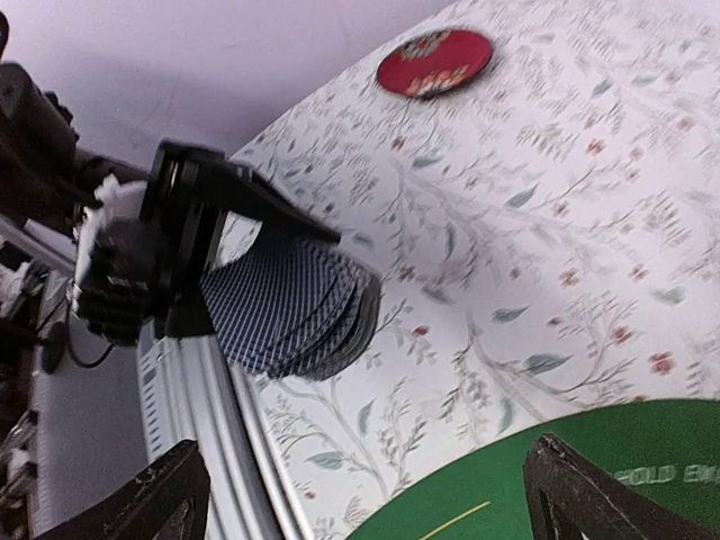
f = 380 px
(1) what is distance of the spot at (459, 254) to the camera
Round it. Use a full sentence.
Solution: The spot at (459, 254) has a depth from the camera of 0.31 m.
(2) what is distance of the spot at (205, 389) to the camera
Round it. Use a full sentence.
Solution: The spot at (205, 389) has a depth from the camera of 0.36 m.
(3) what is distance of the spot at (402, 191) to the camera
Round it. Use a full sentence.
Solution: The spot at (402, 191) has a depth from the camera of 0.37 m.
(4) what is distance of the spot at (327, 414) to the camera
Round it. Use a full sentence.
Solution: The spot at (327, 414) has a depth from the camera of 0.29 m.
(5) what is distance of the spot at (108, 235) to the camera
Round it. Use a full sentence.
Solution: The spot at (108, 235) has a depth from the camera of 0.11 m.
(6) what is distance of the spot at (693, 262) to the camera
Round it. Use a full sentence.
Solution: The spot at (693, 262) has a depth from the camera of 0.21 m.
(7) distance from camera to the spot at (577, 136)? Round it. Use a full sentence.
Solution: The camera sees the spot at (577, 136) at a depth of 0.30 m.
